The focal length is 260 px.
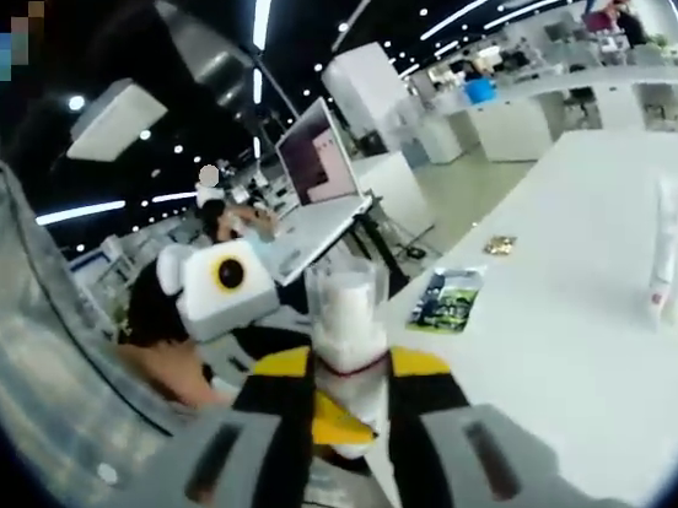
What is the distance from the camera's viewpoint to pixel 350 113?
4316 mm

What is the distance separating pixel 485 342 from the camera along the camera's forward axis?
31.2 cm

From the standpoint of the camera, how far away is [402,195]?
194.9cm

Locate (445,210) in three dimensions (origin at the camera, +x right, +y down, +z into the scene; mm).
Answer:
(1000, -403, 2256)

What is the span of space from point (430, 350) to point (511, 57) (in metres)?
5.994

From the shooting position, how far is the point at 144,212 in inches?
183.68

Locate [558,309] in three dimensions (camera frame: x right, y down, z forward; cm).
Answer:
(31.1, 8.8, 26.3)

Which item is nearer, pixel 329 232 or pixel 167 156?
pixel 329 232

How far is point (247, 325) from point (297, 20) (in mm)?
3721

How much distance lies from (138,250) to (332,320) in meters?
6.234

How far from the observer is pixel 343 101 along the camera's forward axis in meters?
4.229

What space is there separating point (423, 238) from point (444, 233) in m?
0.188

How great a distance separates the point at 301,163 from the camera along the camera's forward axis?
667mm

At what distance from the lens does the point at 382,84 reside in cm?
371.8

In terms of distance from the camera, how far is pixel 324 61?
378.8cm

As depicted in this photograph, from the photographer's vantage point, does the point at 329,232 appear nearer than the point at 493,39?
Yes

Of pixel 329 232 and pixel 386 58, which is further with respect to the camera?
pixel 386 58

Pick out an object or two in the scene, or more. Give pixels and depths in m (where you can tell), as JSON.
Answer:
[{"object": "tube", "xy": [667, 250]}, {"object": "green-and-black packet", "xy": [451, 301], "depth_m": 0.420}, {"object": "open laptop", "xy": [321, 183], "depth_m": 0.629}]
